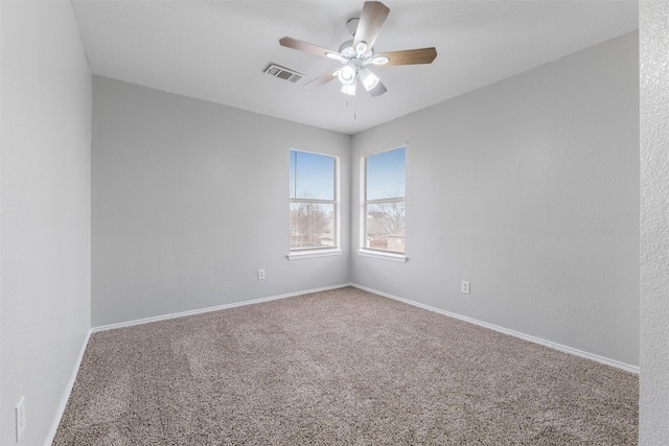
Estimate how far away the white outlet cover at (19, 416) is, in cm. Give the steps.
Edge pixels: (19, 399), (20, 440)
Physical size ~ 15.4 cm
Size in pixels = sqrt((20 - 19)**2 + (440 - 399)**2) = 41 px
Focal length ~ 290 px
Distance from the camera = focal length * physical size / size in pixels = 290 * 15.4 / 41 = 108.9 cm
